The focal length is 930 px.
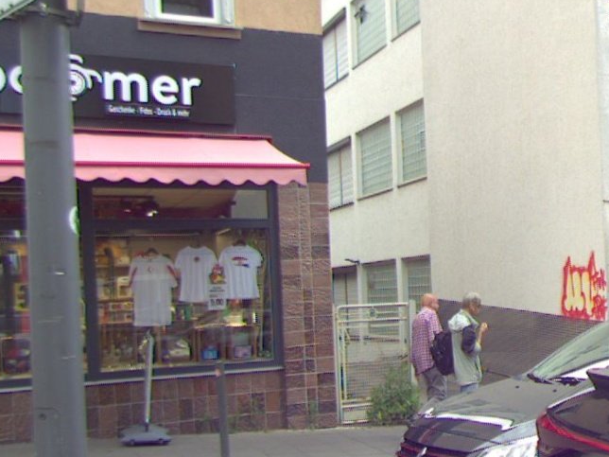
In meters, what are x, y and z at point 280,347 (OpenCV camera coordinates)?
(-0.28, 1.45, 12.13)

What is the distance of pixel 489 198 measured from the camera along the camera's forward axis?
17.3 metres

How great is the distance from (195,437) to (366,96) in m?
15.3

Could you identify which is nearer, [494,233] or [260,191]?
[260,191]

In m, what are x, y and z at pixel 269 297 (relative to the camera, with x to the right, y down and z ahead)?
(-0.40, 0.84, 12.12)

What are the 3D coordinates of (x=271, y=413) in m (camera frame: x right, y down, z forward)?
(-0.38, 2.24, 12.11)

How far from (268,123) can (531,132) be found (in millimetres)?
5429

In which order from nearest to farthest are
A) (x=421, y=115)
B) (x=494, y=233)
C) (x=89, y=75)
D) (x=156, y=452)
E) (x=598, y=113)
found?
(x=156, y=452), (x=89, y=75), (x=598, y=113), (x=494, y=233), (x=421, y=115)

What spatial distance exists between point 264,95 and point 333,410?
395cm

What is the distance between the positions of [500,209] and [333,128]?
37.1 ft

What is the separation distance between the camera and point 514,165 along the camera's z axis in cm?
1629

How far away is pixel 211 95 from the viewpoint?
12008 mm

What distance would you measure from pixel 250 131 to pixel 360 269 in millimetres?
14347

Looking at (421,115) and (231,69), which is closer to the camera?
(231,69)

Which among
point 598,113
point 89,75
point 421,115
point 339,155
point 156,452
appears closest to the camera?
point 156,452

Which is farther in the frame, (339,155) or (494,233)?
(339,155)

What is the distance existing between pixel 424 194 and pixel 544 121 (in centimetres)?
547

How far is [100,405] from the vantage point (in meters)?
11.6

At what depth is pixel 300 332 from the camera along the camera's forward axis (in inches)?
481

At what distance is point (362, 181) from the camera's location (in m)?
25.6

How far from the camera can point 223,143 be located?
11.5 meters

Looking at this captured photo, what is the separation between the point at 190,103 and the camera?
472 inches

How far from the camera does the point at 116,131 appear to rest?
11.6 m
